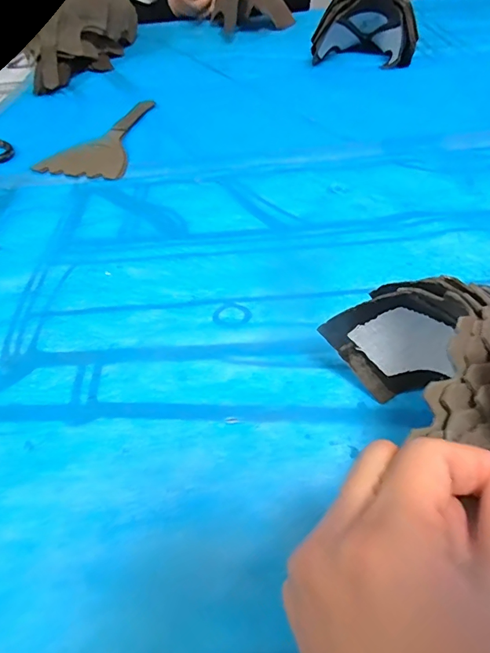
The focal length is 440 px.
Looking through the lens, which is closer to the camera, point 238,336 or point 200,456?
point 200,456

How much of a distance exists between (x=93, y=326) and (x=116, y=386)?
0.068 meters

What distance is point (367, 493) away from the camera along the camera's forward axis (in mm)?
148

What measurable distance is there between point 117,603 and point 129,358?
15.9cm

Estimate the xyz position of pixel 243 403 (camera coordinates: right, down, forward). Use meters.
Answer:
(-0.001, 0.051, 0.287)

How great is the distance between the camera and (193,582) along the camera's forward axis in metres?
0.207

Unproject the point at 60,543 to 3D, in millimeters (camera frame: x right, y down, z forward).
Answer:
(-97, 115, 230)

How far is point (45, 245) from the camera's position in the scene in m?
0.427

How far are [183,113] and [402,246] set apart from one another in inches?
15.71

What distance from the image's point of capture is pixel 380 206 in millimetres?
428

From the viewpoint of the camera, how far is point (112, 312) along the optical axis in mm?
357

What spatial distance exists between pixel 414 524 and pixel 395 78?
68.3 centimetres

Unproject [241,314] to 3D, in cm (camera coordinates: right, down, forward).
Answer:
(-0.3, -0.9, 34.5)

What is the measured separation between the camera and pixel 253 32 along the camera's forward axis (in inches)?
33.09

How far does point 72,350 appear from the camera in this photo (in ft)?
1.082

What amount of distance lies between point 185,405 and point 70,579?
4.46 inches

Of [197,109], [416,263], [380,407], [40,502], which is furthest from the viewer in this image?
[197,109]

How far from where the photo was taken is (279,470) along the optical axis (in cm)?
25.4

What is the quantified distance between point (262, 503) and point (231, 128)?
487 mm

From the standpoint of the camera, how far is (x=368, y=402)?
11.16 inches

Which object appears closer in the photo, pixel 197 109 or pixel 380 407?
pixel 380 407

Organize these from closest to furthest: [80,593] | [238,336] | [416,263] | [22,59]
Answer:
[80,593], [238,336], [416,263], [22,59]

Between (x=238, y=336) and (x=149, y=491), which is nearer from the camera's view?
(x=149, y=491)
